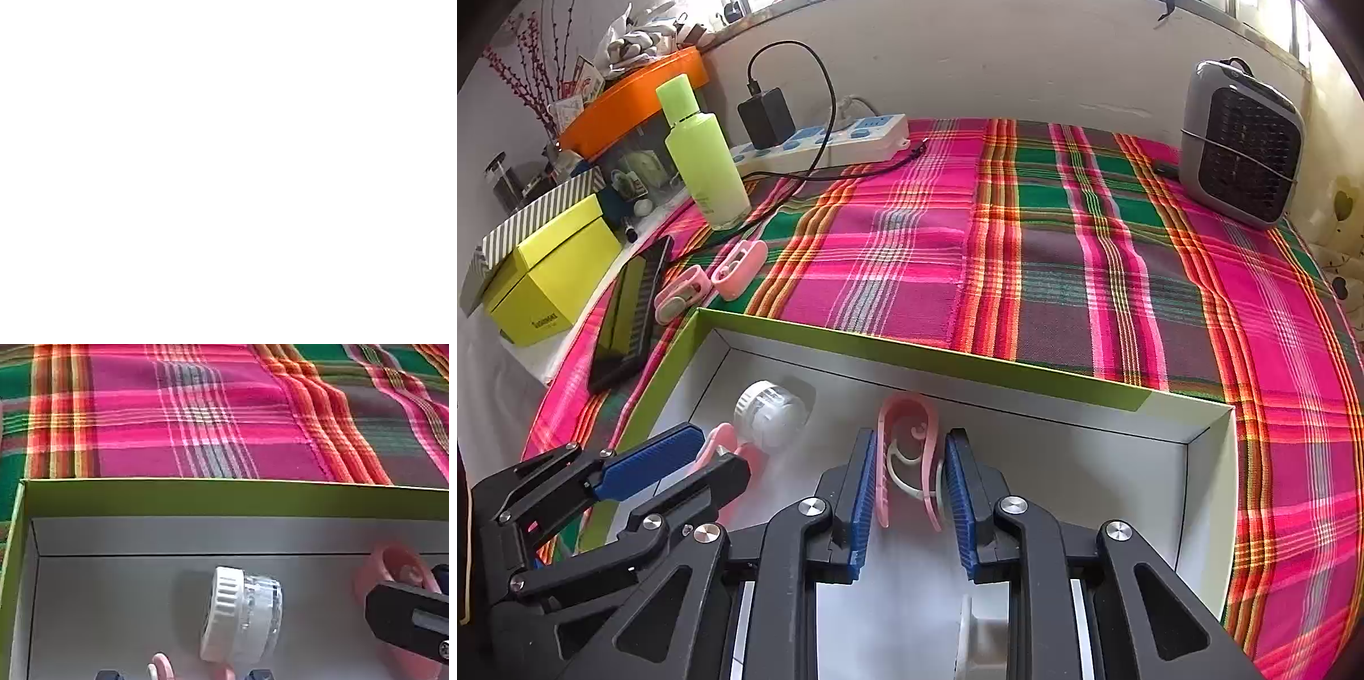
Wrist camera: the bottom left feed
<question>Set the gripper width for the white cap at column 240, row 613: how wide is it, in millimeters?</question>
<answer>roughly 21 millimeters</answer>
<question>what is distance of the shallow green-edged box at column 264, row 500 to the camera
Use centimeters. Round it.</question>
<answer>roughly 15 centimeters</answer>
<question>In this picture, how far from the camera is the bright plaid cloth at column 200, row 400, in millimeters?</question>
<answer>roughly 233 millimeters</answer>
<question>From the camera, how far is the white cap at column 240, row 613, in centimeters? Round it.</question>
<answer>roughly 13 centimeters</answer>
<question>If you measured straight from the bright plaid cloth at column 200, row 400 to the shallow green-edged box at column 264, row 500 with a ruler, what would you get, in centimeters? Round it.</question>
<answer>roughly 10 centimeters</answer>
